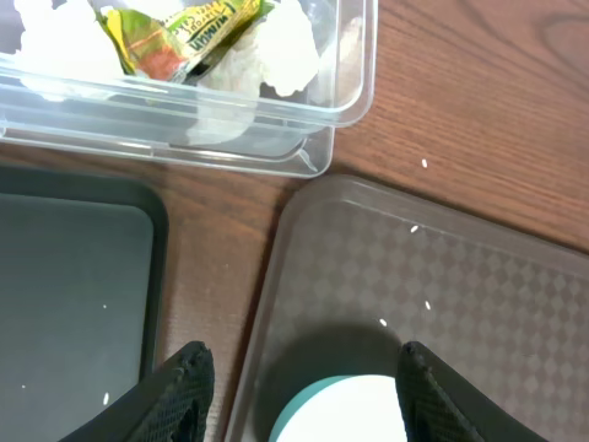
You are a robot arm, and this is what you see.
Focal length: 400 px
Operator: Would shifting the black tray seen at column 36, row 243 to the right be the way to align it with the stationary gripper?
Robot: Yes.
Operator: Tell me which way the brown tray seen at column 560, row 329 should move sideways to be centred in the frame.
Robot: left
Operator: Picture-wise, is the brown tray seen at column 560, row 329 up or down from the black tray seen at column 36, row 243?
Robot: down
